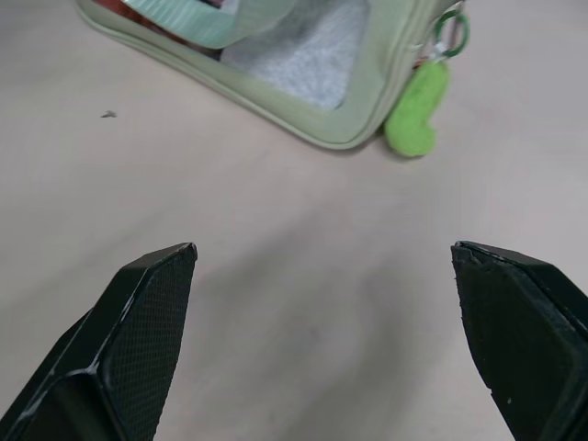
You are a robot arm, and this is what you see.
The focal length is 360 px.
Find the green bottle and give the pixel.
I don't see the green bottle anywhere in the frame.
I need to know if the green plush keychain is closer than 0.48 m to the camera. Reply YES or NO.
YES
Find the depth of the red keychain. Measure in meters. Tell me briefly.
There isn't a red keychain in this view.
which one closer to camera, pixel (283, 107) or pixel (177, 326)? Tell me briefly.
I'd say pixel (177, 326).
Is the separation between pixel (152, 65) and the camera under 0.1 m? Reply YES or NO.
NO
